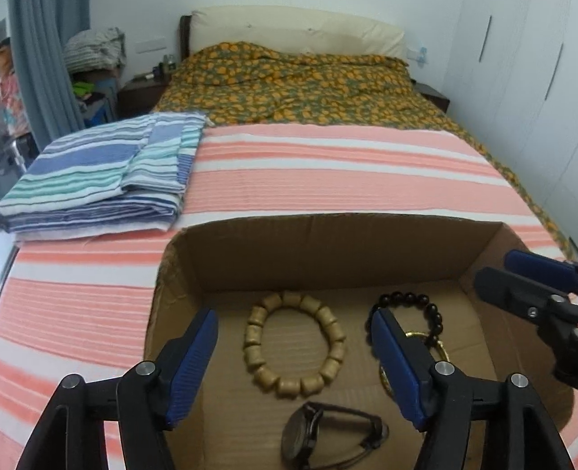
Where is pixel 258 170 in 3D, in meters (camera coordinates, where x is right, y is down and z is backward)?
(-0.042, -0.091, -0.383)

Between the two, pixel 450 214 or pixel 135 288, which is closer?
pixel 135 288

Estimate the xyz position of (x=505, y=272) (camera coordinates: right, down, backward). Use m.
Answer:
(0.103, 0.018, -0.102)

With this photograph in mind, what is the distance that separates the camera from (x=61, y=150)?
335 millimetres

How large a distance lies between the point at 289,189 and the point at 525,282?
29.8cm

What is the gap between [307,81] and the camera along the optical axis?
5.145ft

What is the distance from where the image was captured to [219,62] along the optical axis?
1476 mm

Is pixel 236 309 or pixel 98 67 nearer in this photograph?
pixel 236 309

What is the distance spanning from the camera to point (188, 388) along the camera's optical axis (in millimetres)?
77

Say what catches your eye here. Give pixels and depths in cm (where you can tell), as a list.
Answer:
- open cardboard box (327, 249): 20.6 cm
- black bead bracelet (412, 303)
- dark wristwatch (327, 436): 16.5 cm
- tan wooden bead bracelet (293, 343)
- gold bangle (442, 350)
- orange patterned quilt (309, 83): 155.6 cm

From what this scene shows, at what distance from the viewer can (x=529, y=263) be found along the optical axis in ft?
0.41

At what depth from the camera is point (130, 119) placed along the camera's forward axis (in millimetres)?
407

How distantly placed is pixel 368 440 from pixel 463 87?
2769mm

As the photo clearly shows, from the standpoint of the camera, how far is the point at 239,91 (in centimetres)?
144.6

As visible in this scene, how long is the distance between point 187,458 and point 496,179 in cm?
65.0

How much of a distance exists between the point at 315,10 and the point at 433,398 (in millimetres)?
2270

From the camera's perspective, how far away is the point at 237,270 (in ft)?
0.70

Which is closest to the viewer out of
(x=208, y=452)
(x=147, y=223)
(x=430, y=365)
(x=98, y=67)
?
(x=430, y=365)
